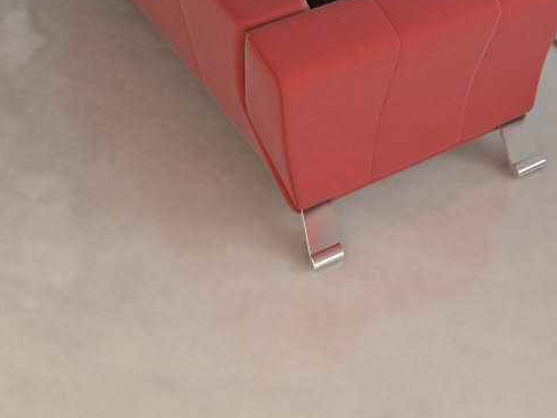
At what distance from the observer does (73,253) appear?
2939mm

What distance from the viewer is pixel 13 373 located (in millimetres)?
2659

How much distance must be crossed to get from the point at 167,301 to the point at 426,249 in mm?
757

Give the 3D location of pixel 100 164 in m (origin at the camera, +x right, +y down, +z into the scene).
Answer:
(-0.56, -0.14, 3.18)

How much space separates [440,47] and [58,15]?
5.23 feet

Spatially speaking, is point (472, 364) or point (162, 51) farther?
point (162, 51)

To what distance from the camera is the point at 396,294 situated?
9.43ft

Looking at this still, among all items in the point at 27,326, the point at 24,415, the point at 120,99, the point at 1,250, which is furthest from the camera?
the point at 120,99

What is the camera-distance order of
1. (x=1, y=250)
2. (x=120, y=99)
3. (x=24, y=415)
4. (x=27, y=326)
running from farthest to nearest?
(x=120, y=99) > (x=1, y=250) > (x=27, y=326) > (x=24, y=415)

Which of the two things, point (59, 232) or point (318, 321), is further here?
point (59, 232)

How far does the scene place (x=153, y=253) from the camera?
295 cm

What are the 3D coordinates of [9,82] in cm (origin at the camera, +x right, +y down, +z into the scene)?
(-91, -43, 343)

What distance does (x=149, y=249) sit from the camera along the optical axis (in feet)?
9.70

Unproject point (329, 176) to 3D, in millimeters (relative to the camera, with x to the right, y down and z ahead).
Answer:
(138, -87, 2847)

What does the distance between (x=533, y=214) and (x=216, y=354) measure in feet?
3.40

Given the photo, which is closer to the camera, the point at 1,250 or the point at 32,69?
the point at 1,250

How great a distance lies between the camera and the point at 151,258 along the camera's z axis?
2937 millimetres

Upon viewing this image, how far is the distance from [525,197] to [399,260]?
45 centimetres

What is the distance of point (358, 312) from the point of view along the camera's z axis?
9.28 ft

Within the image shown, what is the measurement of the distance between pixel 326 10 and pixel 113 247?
3.07 feet

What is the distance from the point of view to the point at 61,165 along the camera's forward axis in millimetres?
3177

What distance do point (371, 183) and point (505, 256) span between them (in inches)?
16.9

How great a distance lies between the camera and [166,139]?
3260 mm
